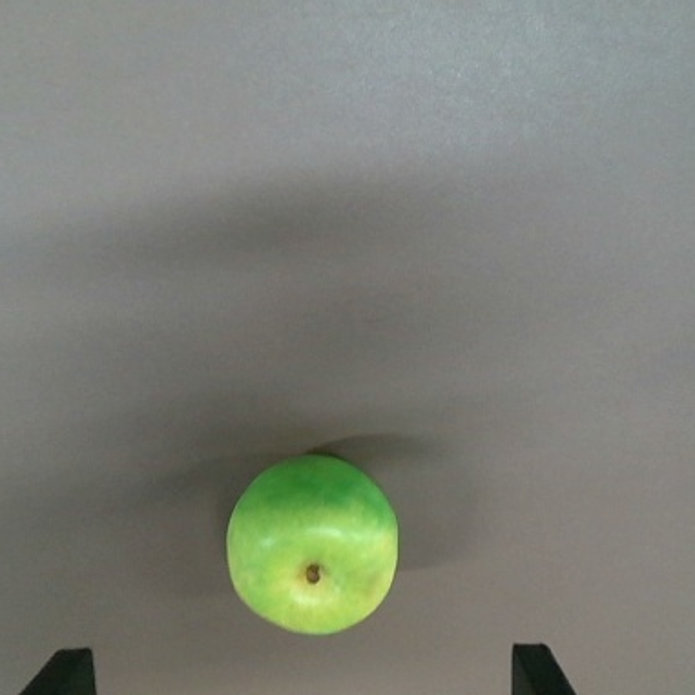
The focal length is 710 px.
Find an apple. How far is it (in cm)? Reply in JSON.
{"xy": [312, 540], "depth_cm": 31.8}
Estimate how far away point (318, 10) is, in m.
0.291
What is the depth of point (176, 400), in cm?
35.9
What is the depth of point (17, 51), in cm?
30.1
